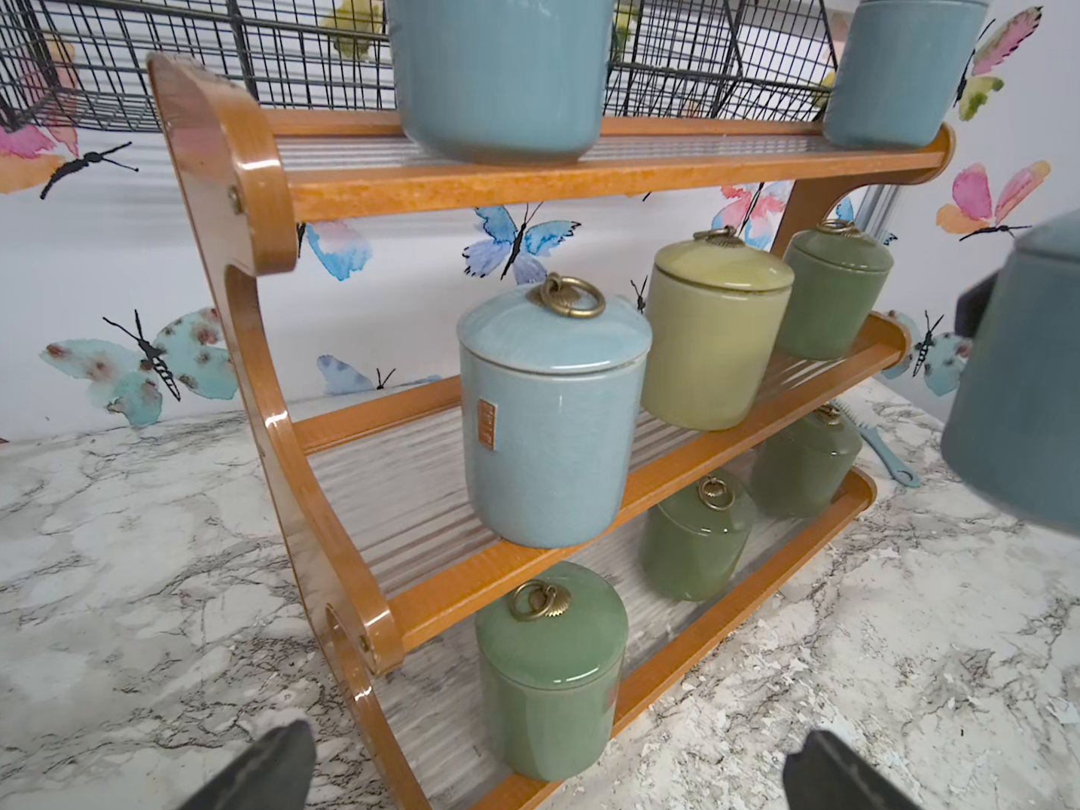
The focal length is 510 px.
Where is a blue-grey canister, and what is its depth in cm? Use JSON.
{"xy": [550, 349], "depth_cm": 17.8}
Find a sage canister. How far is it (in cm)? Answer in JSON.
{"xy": [556, 629], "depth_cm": 25.1}
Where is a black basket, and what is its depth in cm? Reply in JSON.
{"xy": [83, 86], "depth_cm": 34.7}
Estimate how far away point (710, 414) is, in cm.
30.3
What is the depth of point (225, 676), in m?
0.33
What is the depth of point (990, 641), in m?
0.42
